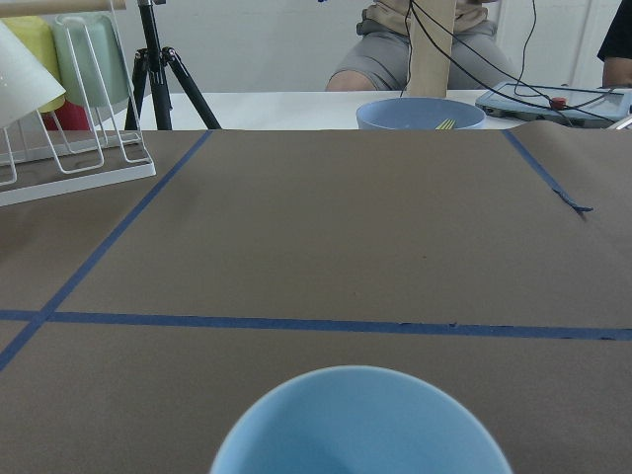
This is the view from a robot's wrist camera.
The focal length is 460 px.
As far as I can tell, the cup at pixel <360, 426> is 15.2 cm from the camera.
From the viewpoint of this photo, pixel <191, 415> is 23.5 cm away.
Along the camera's viewing axis, pixel <584, 28> is 222.0 cm out.
The straight-line distance between the cup at pixel <360, 426> and pixel <584, 28> is 266.9 cm.
Along the camera's viewing axis, pixel <424, 205> is 42.9 cm out.
From the lens, pixel <325, 168> is about 51.7 cm away.
